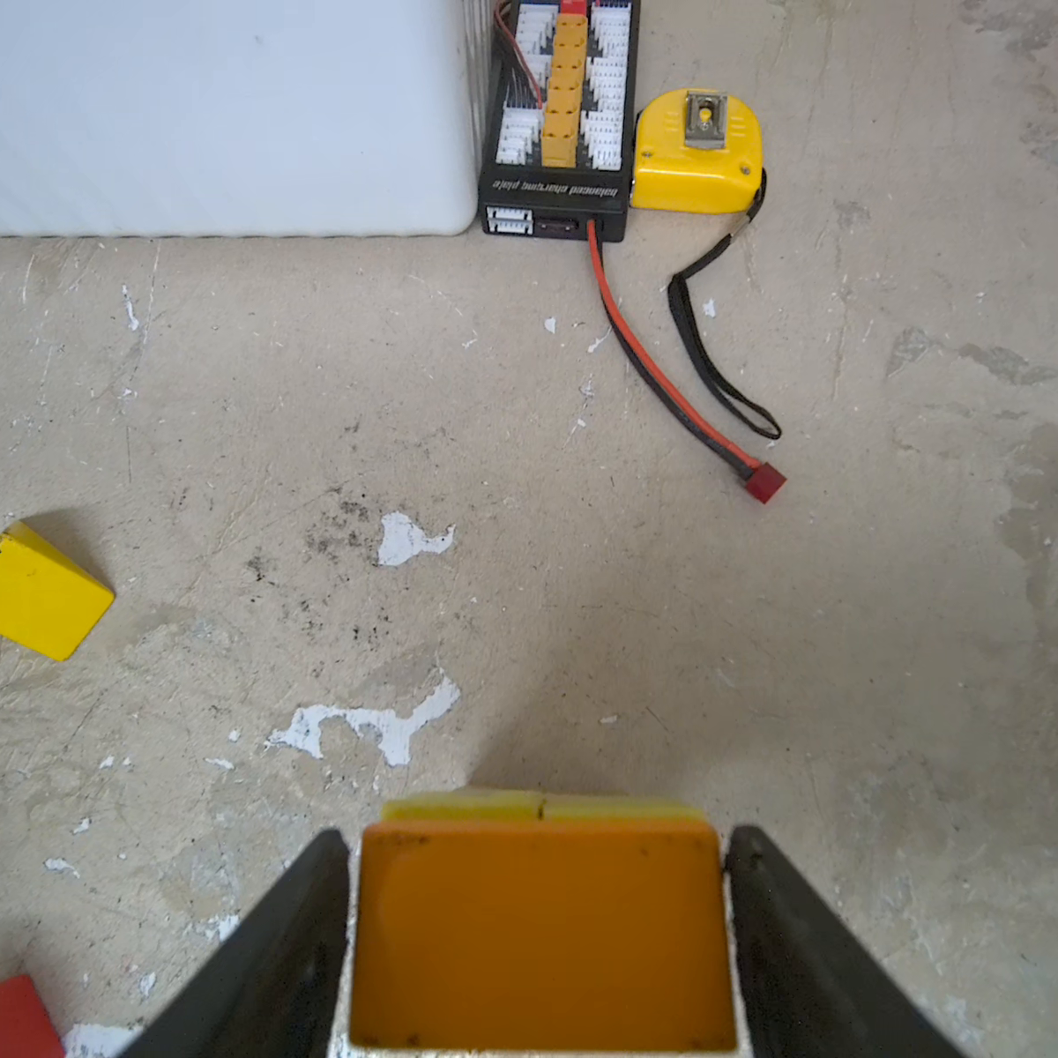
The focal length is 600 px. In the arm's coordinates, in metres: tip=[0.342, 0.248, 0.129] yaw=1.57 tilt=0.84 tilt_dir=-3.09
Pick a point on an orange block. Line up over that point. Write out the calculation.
Orange block: at (543, 935)
Going straight down, the gripper lands at: (529, 864)
Error right in the picture ≈ 0.002 m
Error up in the picture ≈ -0.008 m
Picture right, in the arm's axes = (cos(yaw), sin(yaw)) = (cos(1.57), sin(1.57)) = (0.001, 1.000)
Picture up, in the arm's axes = (-sin(yaw), cos(yaw)) = (-1.000, 0.001)
Move = error right × picture right + error up × picture up = 0.002 × (0.001, 1.000) + (-0.008) × (-1.000, 0.001) = (0.008, 0.002) m
Goal = tip + move = (0.342, 0.248) + (0.008, 0.002) = (0.350, 0.250) m
Length of the move = √(0.008² + 0.002²) = 0.008 m
Lined up before moving (within 0.02 m)? 0.008 < 0.02, so yes
